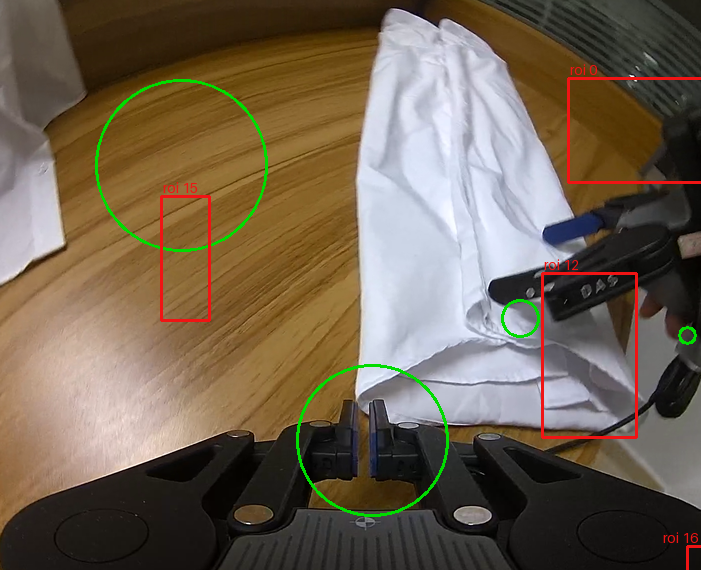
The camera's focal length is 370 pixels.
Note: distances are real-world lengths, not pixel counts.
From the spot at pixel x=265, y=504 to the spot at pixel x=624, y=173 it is 0.676 m.
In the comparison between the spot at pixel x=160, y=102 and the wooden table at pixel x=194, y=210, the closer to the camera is the wooden table at pixel x=194, y=210.
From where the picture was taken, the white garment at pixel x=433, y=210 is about 0.283 m away.
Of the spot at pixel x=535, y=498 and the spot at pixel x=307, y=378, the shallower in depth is the spot at pixel x=535, y=498.
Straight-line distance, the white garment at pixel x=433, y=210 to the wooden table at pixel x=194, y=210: 0.176 m.
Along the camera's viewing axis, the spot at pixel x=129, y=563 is 0.039 m out.
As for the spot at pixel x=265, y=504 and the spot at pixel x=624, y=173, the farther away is the spot at pixel x=624, y=173.
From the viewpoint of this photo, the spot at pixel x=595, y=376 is 0.216 m away.
